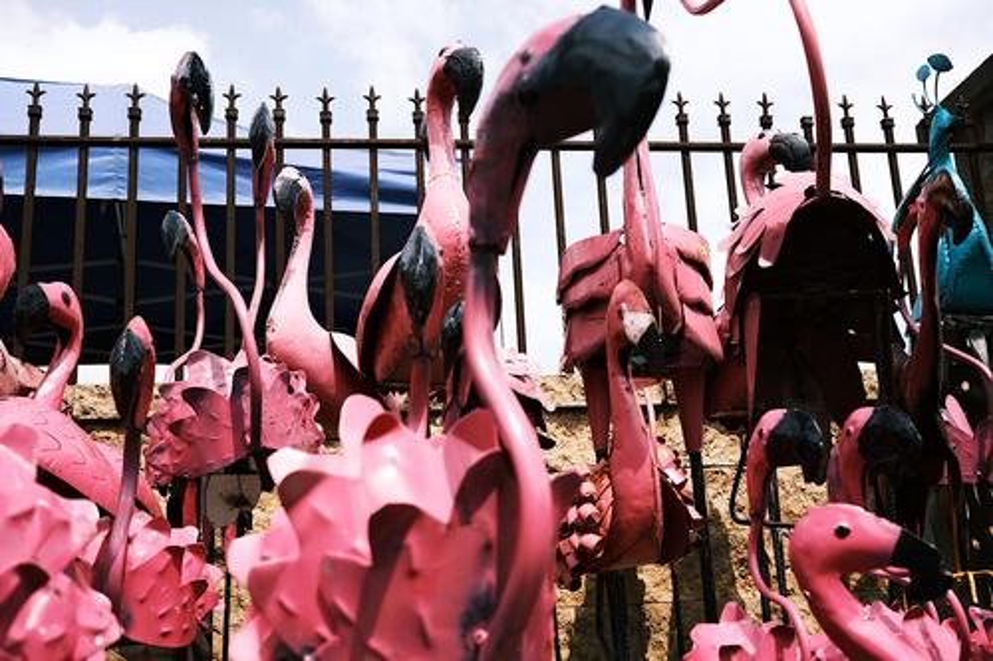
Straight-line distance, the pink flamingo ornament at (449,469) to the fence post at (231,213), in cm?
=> In the real scene, the pink flamingo ornament at (449,469) and the fence post at (231,213) are separated by 270.7 centimeters, point to point.
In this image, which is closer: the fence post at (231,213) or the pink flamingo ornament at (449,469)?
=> Depth-wise, of the fence post at (231,213) and the pink flamingo ornament at (449,469), the nearer is the pink flamingo ornament.
